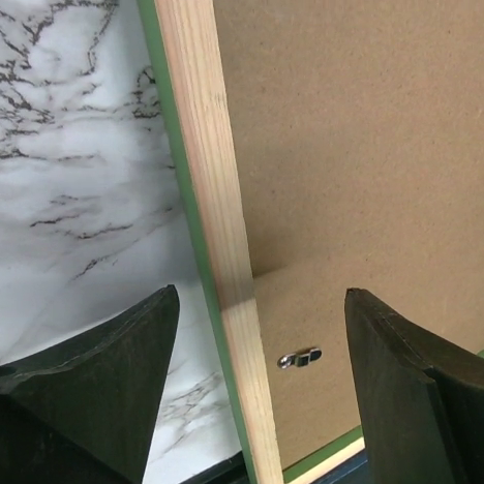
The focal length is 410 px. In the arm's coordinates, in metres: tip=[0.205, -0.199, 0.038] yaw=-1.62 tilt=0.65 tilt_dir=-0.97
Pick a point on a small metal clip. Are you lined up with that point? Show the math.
Small metal clip: pixel (301, 359)
Going straight down, the gripper lands at: (256, 290)
Error right in the picture ~ 0.028 m
Error up in the picture ~ -0.056 m
Picture right, in the arm's axes = (cos(yaw), sin(yaw)) = (cos(-1.62), sin(-1.62)) = (-0.049, -0.999)
Picture up, in the arm's axes = (-sin(yaw), cos(yaw)) = (0.999, -0.049)
Move = error right * picture right + error up * picture up = 0.028 * (-0.049, -0.999) + (-0.056) * (0.999, -0.049) = (-0.057, -0.025) m
New position = tip + move = (0.205, -0.199) + (-0.057, -0.025) = (0.148, -0.224) m
Length of the move = sqrt((-0.057)**2 + (-0.025)**2) = 0.062 m
Lined up (within 0.02 m)? 0.062 >= 0.02, so no
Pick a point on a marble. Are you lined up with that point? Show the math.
Marble: pixel (68, 228)
Going straight down, the gripper lands at: (256, 290)
Error right in the picture ~ -0.056 m
Error up in the picture ~ 0.032 m
Picture right, in the arm's axes = (cos(yaw), sin(yaw)) = (cos(-1.62), sin(-1.62)) = (-0.049, -0.999)
Picture up, in the arm's axes = (-sin(yaw), cos(yaw)) = (0.999, -0.049)
Move = error right * picture right + error up * picture up = -0.056 * (-0.049, -0.999) + 0.032 * (0.999, -0.049) = (0.035, 0.054) m
New position = tip + move = (0.205, -0.199) + (0.035, 0.054) = (0.240, -0.145) m
Length of the move = sqrt(0.035**2 + 0.054**2) = 0.064 m
Lined up (within 0.02 m)? 0.064 >= 0.02, so no
